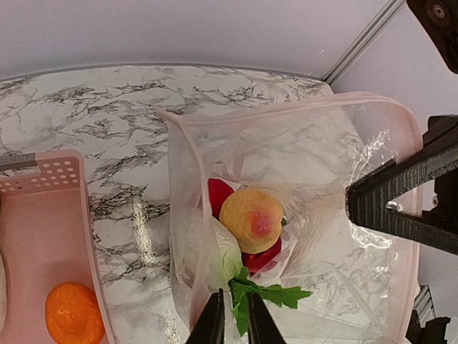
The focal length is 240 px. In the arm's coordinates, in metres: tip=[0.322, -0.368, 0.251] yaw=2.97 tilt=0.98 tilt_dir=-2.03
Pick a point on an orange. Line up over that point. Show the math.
Orange: pixel (74, 318)
Spot straight below the gripper: (168, 296)
Gap right in the image ≈ -0.112 m
Gap up in the image ≈ -0.039 m
Image right, in the arm's axes = (cos(yaw), sin(yaw)) = (cos(2.97), sin(2.97)) = (-0.985, 0.171)
Image up, in the arm's axes = (-sin(yaw), cos(yaw)) = (-0.171, -0.985)
Move = gap right · image right + gap up · image up = -0.112 · (-0.985, 0.171) + (-0.039) · (-0.171, -0.985) = (0.117, 0.019) m
New position = tip + move = (0.322, -0.368) + (0.117, 0.019) = (0.439, -0.349) m
Distance to move = √(0.117² + 0.019²) = 0.119 m
Already lined up (within 0.02 m)? 0.119 ≥ 0.02, so no
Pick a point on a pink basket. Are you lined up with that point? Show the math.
Pink basket: pixel (45, 229)
Spot straight below the gripper: (168, 296)
Gap right in the image ≈ -0.185 m
Gap up in the image ≈ 0.064 m
Image right, in the arm's axes = (cos(yaw), sin(yaw)) = (cos(2.97), sin(2.97)) = (-0.985, 0.171)
Image up, in the arm's axes = (-sin(yaw), cos(yaw)) = (-0.171, -0.985)
Move = gap right · image right + gap up · image up = -0.185 · (-0.985, 0.171) + 0.064 · (-0.171, -0.985) = (0.171, -0.095) m
New position = tip + move = (0.322, -0.368) + (0.171, -0.095) = (0.493, -0.463) m
Distance to move = √(0.171² + (-0.095)²) = 0.196 m
Lined up (within 0.02 m)? 0.196 ≥ 0.02, so no
